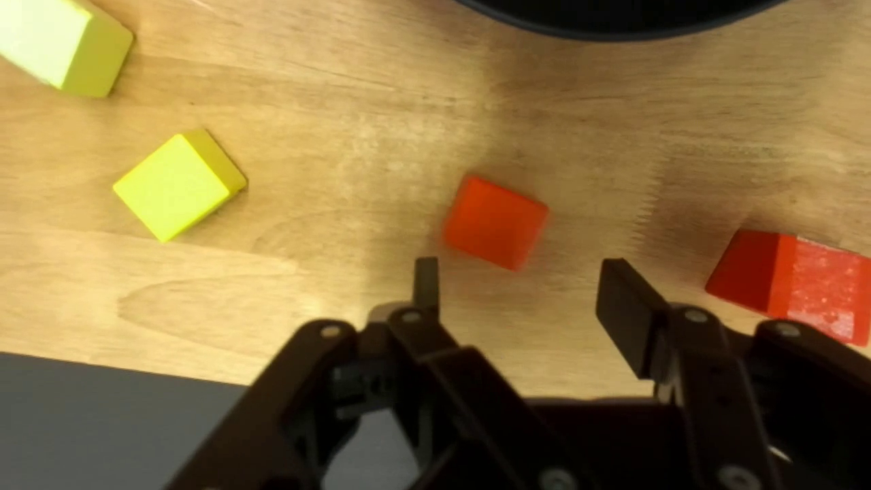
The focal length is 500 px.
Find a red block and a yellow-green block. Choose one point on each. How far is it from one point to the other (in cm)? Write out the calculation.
Red block: pixel (494, 223), depth: about 19.5 cm
Yellow-green block: pixel (186, 179), depth: about 18.4 cm
Gap in the image plane: about 11.6 cm
Depth gap = 19.5 - 18.4 = 1.1 cm
Total distance = sqrt(gap in the image plane^2 + depth gap^2) = sqrt(11.6^2 + 1.1^2) = 11.7 cm
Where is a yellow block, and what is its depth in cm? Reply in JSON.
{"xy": [64, 41], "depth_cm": 16.1}
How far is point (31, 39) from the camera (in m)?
0.16
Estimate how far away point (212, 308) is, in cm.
22.7
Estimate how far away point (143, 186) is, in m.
0.19
